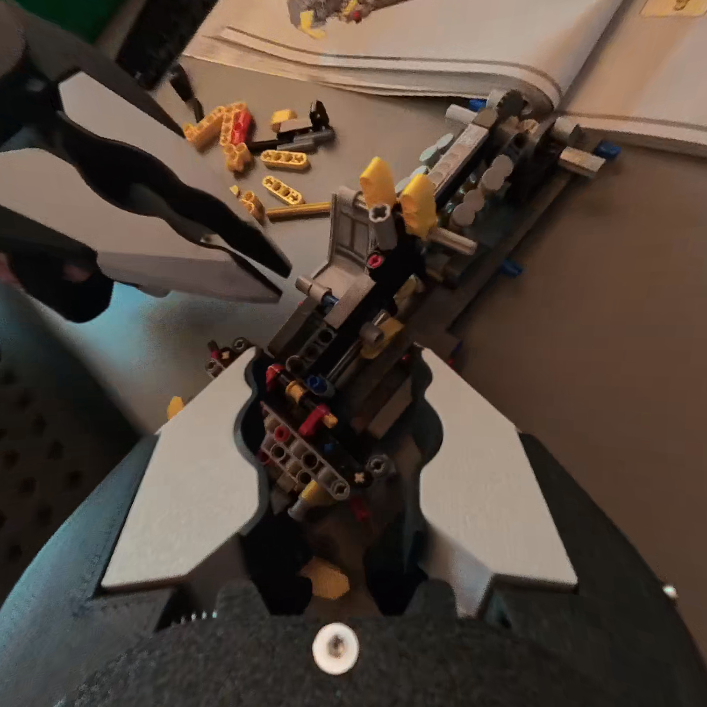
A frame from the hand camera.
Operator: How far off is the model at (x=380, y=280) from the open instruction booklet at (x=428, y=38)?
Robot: about 0.155 m
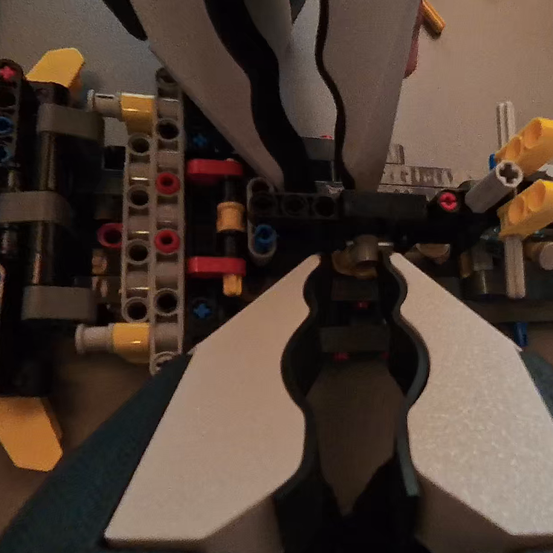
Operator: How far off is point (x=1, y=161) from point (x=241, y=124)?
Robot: about 0.063 m
